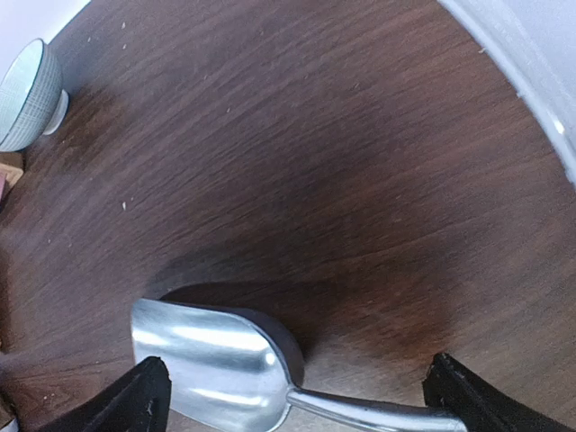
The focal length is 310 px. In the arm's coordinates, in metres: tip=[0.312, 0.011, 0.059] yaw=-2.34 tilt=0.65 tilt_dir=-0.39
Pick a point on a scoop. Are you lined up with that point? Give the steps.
Scoop: at (235, 364)
Spot straight below the gripper: (326, 342)
Gap right in the image ≈ -0.040 m
Gap up in the image ≈ -0.009 m
Image right, in the arm's axes = (cos(yaw), sin(yaw)) = (cos(-2.34), sin(-2.34)) = (-0.696, -0.718)
Image up, in the arm's axes = (-sin(yaw), cos(yaw)) = (0.718, -0.696)
Move = gap right × image right + gap up × image up = -0.040 × (-0.696, -0.718) + (-0.009) × (0.718, -0.696) = (0.021, 0.035) m
Goal = tip + move = (0.312, 0.011) + (0.021, 0.035) = (0.333, 0.046) m
Distance to move = √(0.021² + 0.035²) = 0.041 m
Lined up (within 0.02 m)? 0.041 ≥ 0.02, so no
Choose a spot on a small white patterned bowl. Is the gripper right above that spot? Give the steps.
Small white patterned bowl: at (37, 96)
Spot straight below the gripper: (326, 342)
Gap right in the image ≈ -0.212 m
Gap up in the image ≈ 0.165 m
Image right, in the arm's axes = (cos(yaw), sin(yaw)) = (cos(-2.34), sin(-2.34)) = (-0.696, -0.718)
Image up, in the arm's axes = (-sin(yaw), cos(yaw)) = (0.718, -0.696)
Move = gap right × image right + gap up × image up = -0.212 × (-0.696, -0.718) + 0.165 × (0.718, -0.696) = (0.266, 0.037) m
Goal = tip + move = (0.312, 0.011) + (0.266, 0.037) = (0.578, 0.048) m
Distance to move = √(0.266² + 0.037²) = 0.269 m
Lined up (within 0.02 m)? 0.269 ≥ 0.02, so no
